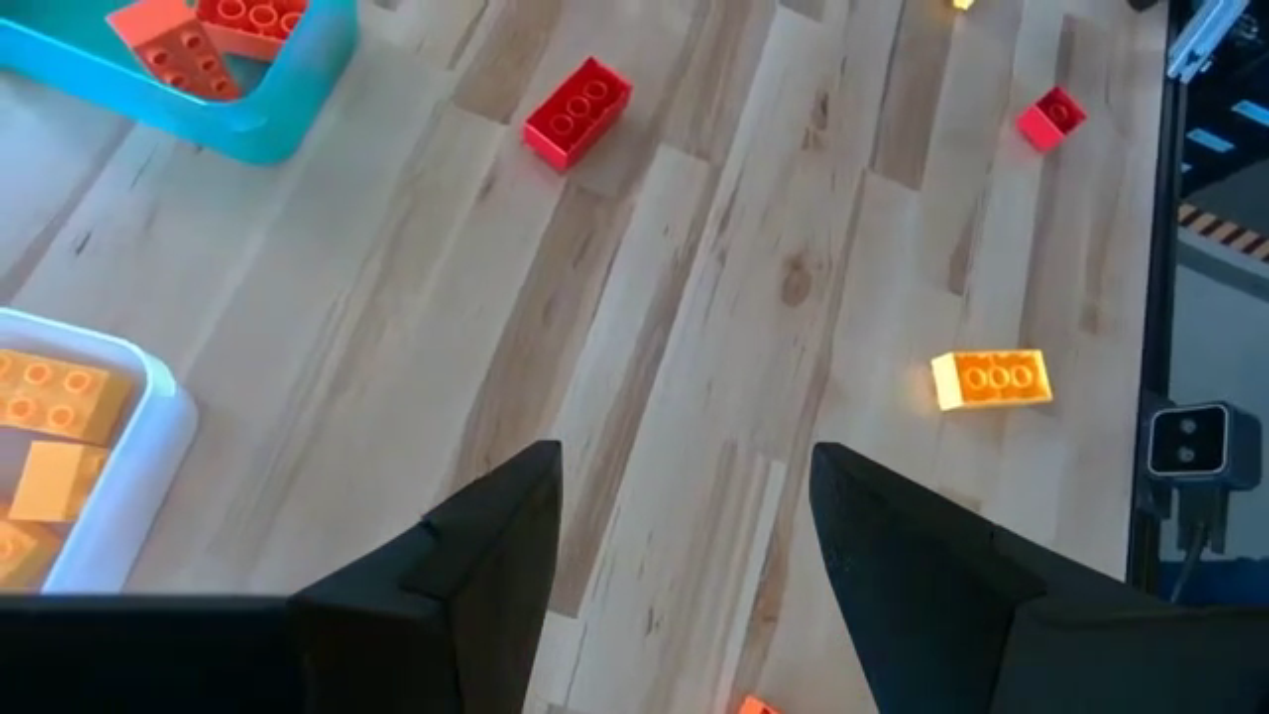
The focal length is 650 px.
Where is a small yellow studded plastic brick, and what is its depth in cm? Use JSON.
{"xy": [998, 377], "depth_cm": 38.5}
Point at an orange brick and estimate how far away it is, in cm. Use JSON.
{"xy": [64, 397], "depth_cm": 28.4}
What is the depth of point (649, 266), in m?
0.380
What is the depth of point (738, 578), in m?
0.345
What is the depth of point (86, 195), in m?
0.327
